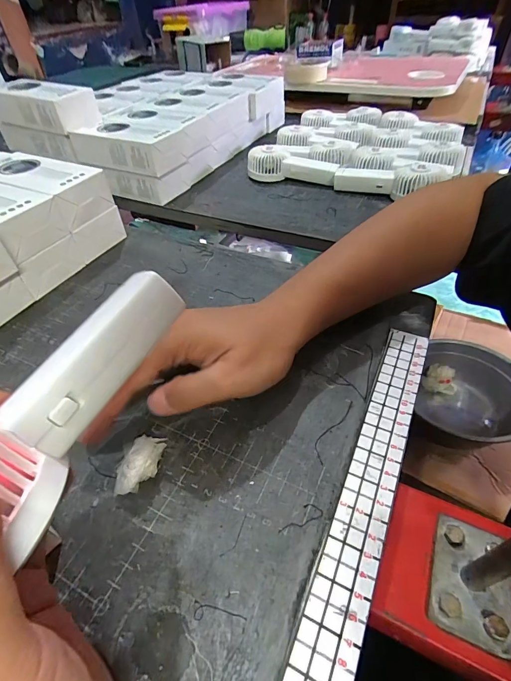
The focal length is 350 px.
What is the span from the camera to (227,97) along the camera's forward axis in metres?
0.583

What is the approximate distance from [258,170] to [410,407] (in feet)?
1.369

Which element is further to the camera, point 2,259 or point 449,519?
point 2,259

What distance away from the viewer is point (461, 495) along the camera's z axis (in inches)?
23.07

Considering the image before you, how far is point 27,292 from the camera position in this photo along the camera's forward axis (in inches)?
13.77

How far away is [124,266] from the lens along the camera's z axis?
0.399 meters

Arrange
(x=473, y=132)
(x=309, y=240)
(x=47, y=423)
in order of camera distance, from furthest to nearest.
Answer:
1. (x=473, y=132)
2. (x=309, y=240)
3. (x=47, y=423)

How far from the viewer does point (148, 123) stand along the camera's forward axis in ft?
1.616

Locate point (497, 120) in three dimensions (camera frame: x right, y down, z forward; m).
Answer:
(0.537, -0.488, 0.787)

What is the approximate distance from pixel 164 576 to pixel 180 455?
6.9 centimetres

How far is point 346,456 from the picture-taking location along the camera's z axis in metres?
0.233

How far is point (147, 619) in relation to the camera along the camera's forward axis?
0.178 m

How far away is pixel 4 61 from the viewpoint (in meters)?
1.698

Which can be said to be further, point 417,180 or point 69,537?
point 417,180

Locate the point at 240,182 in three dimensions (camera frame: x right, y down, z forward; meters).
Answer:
(-0.022, -0.240, 0.538)

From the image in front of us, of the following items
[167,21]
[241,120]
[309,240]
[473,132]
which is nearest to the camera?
[309,240]

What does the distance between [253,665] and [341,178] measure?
50.2 centimetres

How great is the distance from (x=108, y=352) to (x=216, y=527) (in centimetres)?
13.1

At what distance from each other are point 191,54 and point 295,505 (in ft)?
4.732

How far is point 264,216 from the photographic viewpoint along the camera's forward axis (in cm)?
45.9

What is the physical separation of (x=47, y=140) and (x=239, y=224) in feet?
1.040

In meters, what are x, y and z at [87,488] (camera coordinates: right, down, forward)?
(-0.107, 0.095, 0.227)
